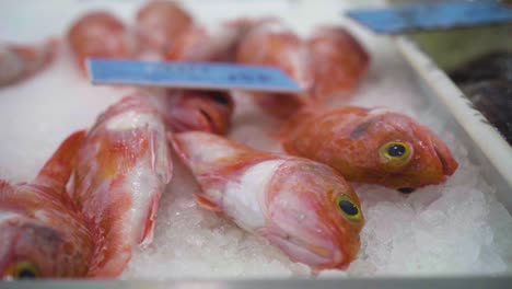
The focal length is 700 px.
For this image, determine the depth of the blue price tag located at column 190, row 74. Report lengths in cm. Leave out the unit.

63.1

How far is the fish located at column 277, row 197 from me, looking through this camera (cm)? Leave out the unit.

47.8

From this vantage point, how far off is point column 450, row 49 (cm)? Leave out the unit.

83.3

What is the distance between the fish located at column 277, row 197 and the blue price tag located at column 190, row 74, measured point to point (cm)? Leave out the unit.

19.6

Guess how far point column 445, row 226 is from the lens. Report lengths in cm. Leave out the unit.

50.6

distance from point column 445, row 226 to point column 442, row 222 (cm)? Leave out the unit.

0.4

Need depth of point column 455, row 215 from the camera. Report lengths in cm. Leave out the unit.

51.4

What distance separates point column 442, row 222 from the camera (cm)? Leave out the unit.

50.9

